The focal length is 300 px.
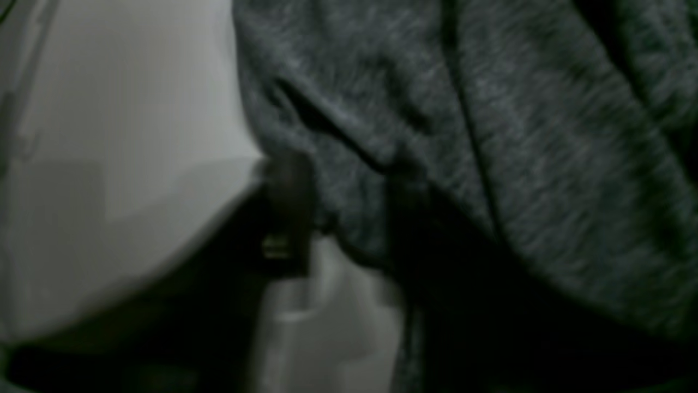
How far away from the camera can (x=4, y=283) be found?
4.38 inches

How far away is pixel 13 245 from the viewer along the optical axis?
0.377 ft

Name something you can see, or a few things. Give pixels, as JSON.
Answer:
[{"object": "t-shirt", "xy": [491, 136]}]
